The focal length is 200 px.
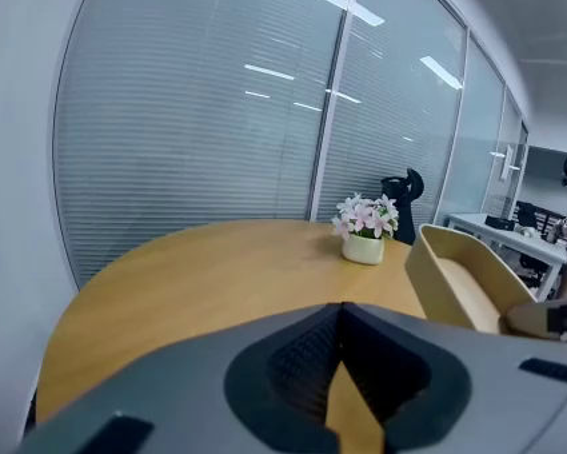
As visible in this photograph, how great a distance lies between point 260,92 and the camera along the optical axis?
66.8cm

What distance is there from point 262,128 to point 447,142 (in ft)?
4.165

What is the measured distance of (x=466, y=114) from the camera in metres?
0.985

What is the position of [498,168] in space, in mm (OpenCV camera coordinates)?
(2472, -663, 1446)

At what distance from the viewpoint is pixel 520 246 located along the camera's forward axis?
75.1 cm

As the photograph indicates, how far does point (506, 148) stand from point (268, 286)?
3.060 metres

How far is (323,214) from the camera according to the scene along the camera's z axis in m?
0.938

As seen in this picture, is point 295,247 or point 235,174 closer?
point 295,247

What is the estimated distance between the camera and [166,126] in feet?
2.065

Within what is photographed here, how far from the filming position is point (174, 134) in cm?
64.8

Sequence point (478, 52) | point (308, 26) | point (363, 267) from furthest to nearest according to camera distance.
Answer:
point (478, 52), point (308, 26), point (363, 267)

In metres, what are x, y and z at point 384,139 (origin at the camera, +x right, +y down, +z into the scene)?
(0.506, -0.455, 0.884)

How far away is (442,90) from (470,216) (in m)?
1.189

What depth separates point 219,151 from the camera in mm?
716

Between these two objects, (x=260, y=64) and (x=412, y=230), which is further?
(x=412, y=230)

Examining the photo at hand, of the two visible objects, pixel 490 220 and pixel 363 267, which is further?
pixel 490 220

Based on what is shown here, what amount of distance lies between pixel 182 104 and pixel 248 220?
47.4 centimetres

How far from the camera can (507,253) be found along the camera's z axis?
2082mm

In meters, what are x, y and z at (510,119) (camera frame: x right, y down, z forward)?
(2.654, -1.305, 1.238)

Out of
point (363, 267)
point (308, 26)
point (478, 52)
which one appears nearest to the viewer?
point (363, 267)

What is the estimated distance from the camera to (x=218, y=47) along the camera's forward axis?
56.4 cm

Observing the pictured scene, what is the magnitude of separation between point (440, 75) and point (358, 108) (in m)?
0.748

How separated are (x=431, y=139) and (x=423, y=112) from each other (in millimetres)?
195
